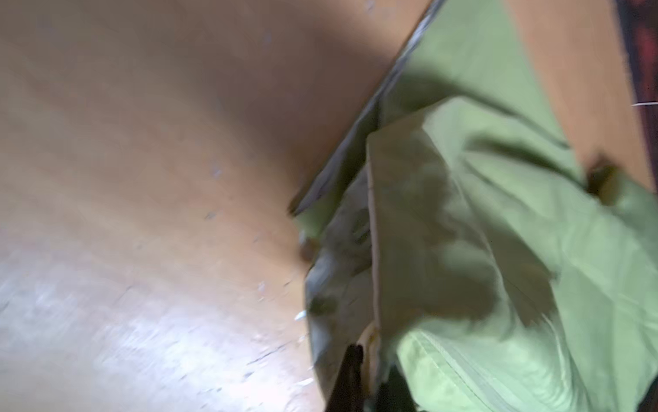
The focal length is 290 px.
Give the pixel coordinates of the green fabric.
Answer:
[501,273]

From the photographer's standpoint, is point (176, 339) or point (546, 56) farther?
point (546, 56)

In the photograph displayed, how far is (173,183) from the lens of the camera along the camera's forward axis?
157 mm

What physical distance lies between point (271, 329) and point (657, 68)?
0.60 metres

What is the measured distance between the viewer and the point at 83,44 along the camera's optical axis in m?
0.14

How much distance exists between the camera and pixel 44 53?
0.433 feet

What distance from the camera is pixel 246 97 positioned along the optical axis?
16.4 centimetres

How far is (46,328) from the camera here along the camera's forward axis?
5.77 inches

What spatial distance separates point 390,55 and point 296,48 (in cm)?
6.8

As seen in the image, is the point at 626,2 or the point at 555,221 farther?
the point at 626,2

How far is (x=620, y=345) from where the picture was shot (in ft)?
1.17

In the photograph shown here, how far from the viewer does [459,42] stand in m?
0.22

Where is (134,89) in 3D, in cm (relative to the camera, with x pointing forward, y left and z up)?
(14.5, 8.7, 5.0)

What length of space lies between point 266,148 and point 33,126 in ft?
0.30

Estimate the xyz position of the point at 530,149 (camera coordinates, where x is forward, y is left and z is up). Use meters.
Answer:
(0.270, -0.206, 0.053)

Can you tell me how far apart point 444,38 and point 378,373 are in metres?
0.23

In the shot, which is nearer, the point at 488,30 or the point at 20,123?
the point at 20,123

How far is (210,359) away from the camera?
0.18 m
